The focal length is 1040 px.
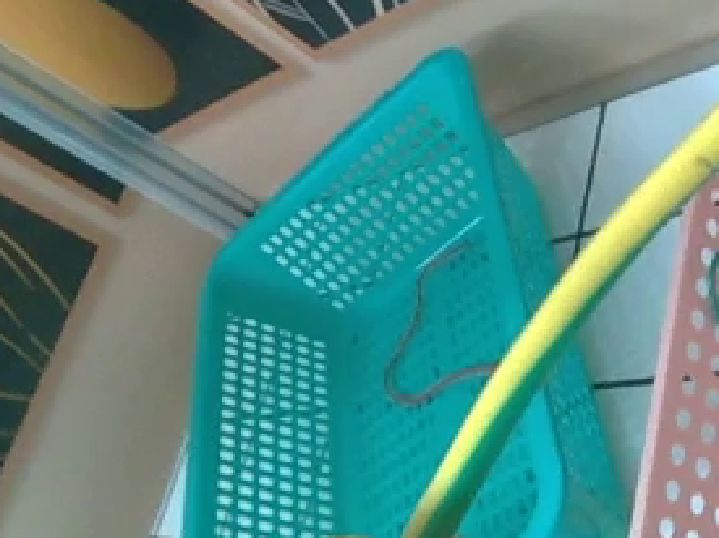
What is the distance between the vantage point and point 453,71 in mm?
615

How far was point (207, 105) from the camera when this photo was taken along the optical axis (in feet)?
2.921

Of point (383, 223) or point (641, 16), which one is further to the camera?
point (383, 223)

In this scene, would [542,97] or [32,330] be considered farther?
[32,330]

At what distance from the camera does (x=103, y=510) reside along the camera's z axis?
3.016ft

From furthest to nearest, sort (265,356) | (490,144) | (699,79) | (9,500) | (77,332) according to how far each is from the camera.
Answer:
(77,332)
(9,500)
(265,356)
(699,79)
(490,144)

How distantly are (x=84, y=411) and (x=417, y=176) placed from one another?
0.410 meters

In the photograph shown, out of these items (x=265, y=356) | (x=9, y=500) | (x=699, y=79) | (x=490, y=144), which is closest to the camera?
(x=490, y=144)

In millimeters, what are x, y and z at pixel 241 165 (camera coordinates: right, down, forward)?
(-110, -98, 970)

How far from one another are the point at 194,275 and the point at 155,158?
0.397ft

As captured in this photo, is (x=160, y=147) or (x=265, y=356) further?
(x=160, y=147)

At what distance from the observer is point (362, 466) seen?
0.677 metres

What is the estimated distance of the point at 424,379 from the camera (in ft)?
2.193

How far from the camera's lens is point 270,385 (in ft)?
2.306

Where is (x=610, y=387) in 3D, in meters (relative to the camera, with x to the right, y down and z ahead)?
(0.133, 0.063, 0.549)

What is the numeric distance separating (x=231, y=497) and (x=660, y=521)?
302 mm

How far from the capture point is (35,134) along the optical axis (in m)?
0.934

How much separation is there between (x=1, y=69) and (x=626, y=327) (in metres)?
0.609

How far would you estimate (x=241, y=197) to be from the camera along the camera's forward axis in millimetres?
1029

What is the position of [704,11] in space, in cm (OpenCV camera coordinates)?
(20.9, -15.6, 61.5)

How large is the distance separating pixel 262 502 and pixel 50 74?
471 millimetres

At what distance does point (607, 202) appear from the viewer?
0.616 meters

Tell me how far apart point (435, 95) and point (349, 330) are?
198 millimetres
